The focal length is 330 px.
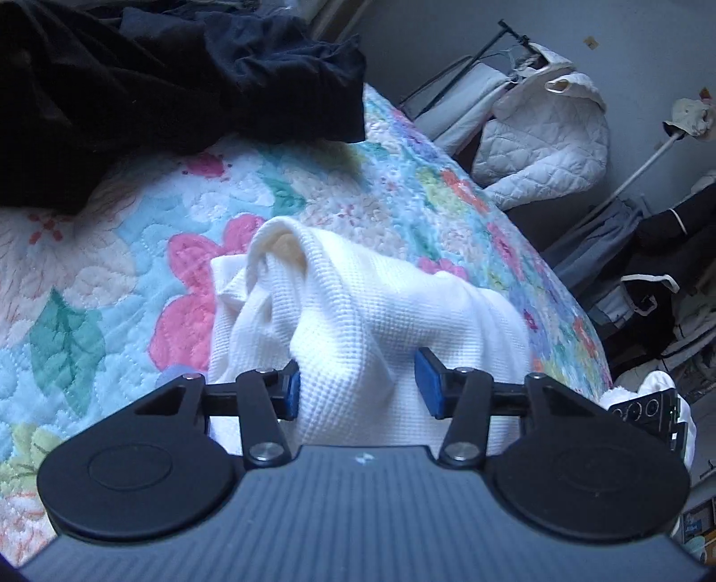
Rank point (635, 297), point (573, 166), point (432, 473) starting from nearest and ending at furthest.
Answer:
point (432, 473)
point (573, 166)
point (635, 297)

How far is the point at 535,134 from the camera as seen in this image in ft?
3.414

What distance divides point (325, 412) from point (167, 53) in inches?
12.41

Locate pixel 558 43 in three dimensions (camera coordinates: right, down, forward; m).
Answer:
(0.889, -1.066, 1.043)

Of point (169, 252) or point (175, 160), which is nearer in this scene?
point (169, 252)

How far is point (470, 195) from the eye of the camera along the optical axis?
32.14 inches

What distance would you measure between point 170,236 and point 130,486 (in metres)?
0.225

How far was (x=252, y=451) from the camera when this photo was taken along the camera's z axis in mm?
62

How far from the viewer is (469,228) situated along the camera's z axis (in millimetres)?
643

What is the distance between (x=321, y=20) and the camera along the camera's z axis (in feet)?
2.955

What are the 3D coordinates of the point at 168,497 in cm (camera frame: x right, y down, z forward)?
(-3.5, 4.0, 4.3)

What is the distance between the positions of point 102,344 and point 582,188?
1328 mm

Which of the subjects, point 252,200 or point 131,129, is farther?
point 252,200

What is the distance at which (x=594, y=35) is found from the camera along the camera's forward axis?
961mm

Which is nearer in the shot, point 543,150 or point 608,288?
point 543,150

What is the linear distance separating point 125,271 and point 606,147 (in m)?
1.415

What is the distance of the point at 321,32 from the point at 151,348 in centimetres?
119.3

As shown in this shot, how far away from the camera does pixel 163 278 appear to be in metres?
0.207

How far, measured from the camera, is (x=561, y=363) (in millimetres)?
606

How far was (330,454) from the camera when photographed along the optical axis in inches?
2.47

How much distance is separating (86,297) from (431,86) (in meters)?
1.425

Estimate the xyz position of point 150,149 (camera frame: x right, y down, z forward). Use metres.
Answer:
(-0.202, -0.122, 0.256)

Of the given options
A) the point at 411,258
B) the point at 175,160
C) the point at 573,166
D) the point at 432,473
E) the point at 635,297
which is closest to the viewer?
the point at 432,473
